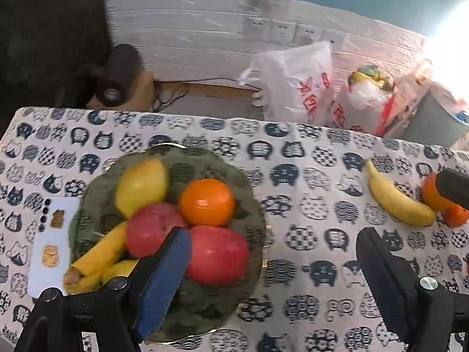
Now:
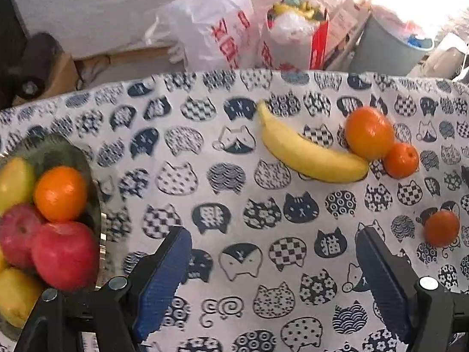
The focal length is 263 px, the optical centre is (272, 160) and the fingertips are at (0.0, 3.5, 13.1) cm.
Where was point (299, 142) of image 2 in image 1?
[397, 193]
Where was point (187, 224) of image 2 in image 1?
[321, 242]
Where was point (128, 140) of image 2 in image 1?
[267, 170]
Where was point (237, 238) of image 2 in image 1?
[353, 256]
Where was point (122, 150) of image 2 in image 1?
[261, 177]
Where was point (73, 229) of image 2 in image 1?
[231, 234]
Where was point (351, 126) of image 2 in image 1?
[426, 186]
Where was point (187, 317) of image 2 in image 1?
[316, 313]
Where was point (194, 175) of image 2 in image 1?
[325, 206]
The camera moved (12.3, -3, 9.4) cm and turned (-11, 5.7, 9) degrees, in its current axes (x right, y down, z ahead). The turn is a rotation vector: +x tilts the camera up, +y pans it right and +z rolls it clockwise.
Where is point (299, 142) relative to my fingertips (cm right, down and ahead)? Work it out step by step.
Same point in image 1: (397, 193)
Lens distortion: too large to triangulate
Depth by eye: about 29.0 cm
Right of the camera = (x - centre x) * depth / focal length = (299 - 272) * 29.0 / 263 = 3.0 cm
Down from the camera = (y - centre y) * depth / focal length = (142 - 160) * 29.0 / 263 = -2.0 cm
From the fingertips = (right, down, depth) - fingertips = (3.0, -2.0, 29.0) - (0.0, 3.5, 13.1) = (3.0, -5.5, 15.9) cm
Would closing now pinch that exact spot? no
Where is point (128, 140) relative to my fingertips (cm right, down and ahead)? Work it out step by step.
Same point in image 1: (267, 170)
Lens distortion: too large to triangulate
Depth by eye: about 27.6 cm
Right of the camera: about -16.9 cm
Down from the camera: about -2.4 cm
From the fingertips = (right, down, depth) - fingertips = (-16.9, -2.4, 27.6) - (0.0, 3.5, 13.1) = (-16.9, -5.9, 14.5) cm
Would closing now pinch that exact spot? no
